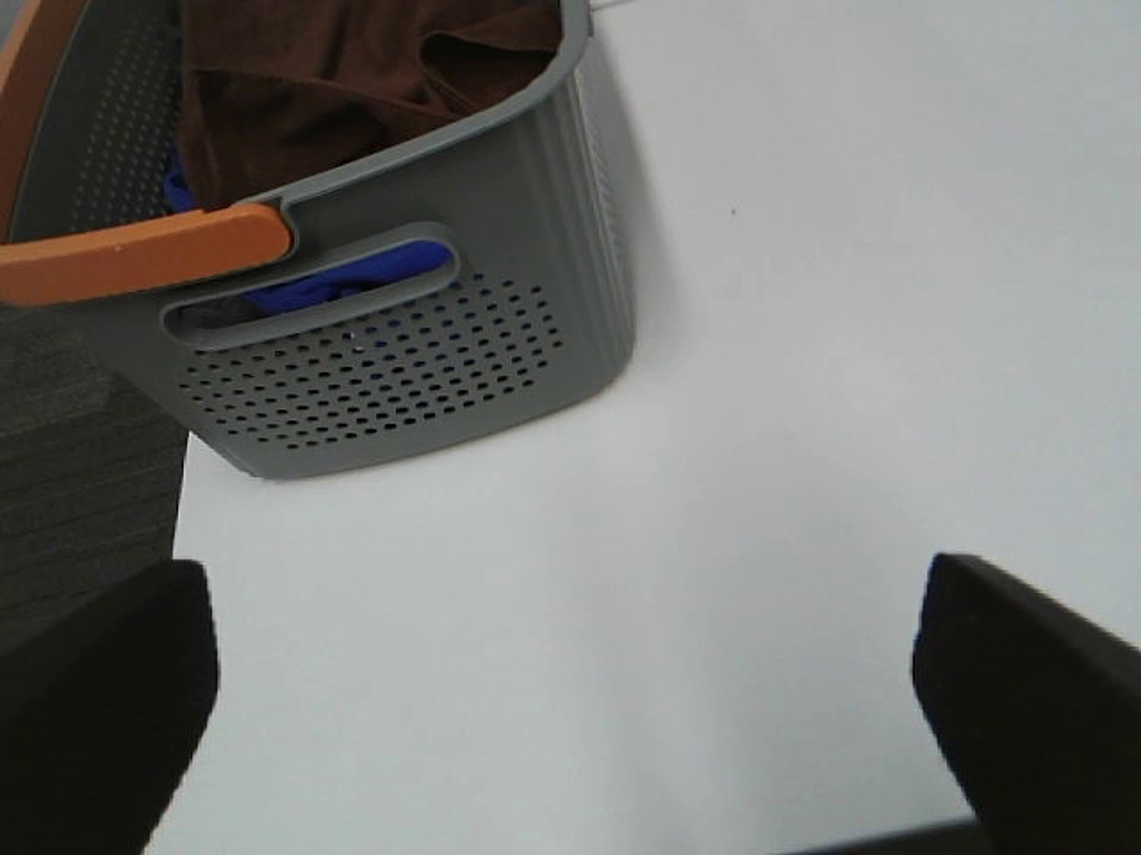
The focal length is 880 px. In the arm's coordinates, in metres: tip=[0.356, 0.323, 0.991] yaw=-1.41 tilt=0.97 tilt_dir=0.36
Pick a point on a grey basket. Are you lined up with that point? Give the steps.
Grey basket: pixel (410, 339)
Where the gripper would land if lowered straight down: (737, 839)
Gap right in the image: about -0.113 m
Gap up in the image: about 0.186 m
Image right, in the arm's axes = (cos(yaw), sin(yaw)) = (cos(-1.41), sin(-1.41)) = (0.160, -0.987)
Image up, in the arm's axes = (-sin(yaw), cos(yaw)) = (0.987, 0.160)
Move = gap right * image right + gap up * image up = -0.113 * (0.160, -0.987) + 0.186 * (0.987, 0.160) = (0.166, 0.141) m
New position = tip + move = (0.356, 0.323) + (0.166, 0.141) = (0.522, 0.464) m
Distance to move = sqrt(0.166^2 + 0.141^2) = 0.218 m
Lined up (within 0.02 m)? 0.218 >= 0.02, so no
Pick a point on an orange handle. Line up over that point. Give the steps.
Orange handle: pixel (143, 255)
Where the gripper would land if lowered straight down: (737, 839)
Gap right in the image: about -0.172 m
Gap up in the image: about 0.169 m
Image right, in the arm's axes = (cos(yaw), sin(yaw)) = (cos(-1.41), sin(-1.41)) = (0.160, -0.987)
Image up, in the arm's axes = (-sin(yaw), cos(yaw)) = (0.987, 0.160)
Move = gap right * image right + gap up * image up = -0.172 * (0.160, -0.987) + 0.169 * (0.987, 0.160) = (0.139, 0.197) m
New position = tip + move = (0.356, 0.323) + (0.139, 0.197) = (0.495, 0.520) m
Distance to move = sqrt(0.139^2 + 0.197^2) = 0.241 m
Lined up already (within 0.02 m)? 0.241 >= 0.02, so no
